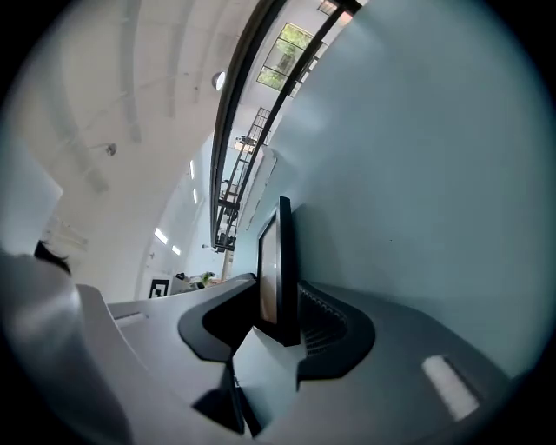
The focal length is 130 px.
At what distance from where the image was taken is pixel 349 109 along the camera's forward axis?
99 mm

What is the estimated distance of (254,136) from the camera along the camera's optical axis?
4350 millimetres

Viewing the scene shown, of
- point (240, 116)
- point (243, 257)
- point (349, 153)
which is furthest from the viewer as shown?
point (240, 116)

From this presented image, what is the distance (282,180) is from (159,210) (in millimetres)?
2946

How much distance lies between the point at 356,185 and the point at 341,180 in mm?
16

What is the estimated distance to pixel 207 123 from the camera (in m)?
3.324

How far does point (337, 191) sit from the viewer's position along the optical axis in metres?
0.098

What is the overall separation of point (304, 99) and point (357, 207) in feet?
0.996

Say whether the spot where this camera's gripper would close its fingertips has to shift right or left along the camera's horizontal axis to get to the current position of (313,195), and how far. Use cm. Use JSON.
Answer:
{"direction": "right", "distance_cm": 4.3}

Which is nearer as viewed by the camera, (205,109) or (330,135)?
(330,135)

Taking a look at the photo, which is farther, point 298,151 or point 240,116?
point 240,116

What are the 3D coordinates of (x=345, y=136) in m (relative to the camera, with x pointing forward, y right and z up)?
(0.101, 0.061, 0.074)

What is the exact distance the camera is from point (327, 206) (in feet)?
0.349

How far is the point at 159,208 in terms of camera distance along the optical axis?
2.054m

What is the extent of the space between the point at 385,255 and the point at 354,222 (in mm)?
30

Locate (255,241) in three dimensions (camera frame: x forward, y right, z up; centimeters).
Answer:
(30.0, -5.2, -5.6)

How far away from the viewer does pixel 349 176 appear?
0.292 ft

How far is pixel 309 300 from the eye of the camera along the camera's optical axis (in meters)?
0.077

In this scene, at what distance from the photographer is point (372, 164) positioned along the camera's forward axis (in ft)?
0.236

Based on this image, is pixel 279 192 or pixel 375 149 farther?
pixel 279 192

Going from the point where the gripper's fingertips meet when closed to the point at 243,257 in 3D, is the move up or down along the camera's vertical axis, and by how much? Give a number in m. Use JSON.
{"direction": "down", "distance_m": 0.073}

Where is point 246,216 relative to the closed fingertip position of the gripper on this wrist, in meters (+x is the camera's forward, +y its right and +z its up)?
(0.286, -0.090, 0.054)

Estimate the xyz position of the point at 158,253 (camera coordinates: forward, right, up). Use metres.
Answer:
(3.449, -4.054, -1.230)

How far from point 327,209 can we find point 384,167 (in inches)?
2.10

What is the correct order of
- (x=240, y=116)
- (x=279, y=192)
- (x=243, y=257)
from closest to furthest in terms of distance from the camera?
(x=279, y=192), (x=243, y=257), (x=240, y=116)

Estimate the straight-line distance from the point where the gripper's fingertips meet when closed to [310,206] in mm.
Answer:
78

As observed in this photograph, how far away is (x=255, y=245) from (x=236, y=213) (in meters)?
1.054
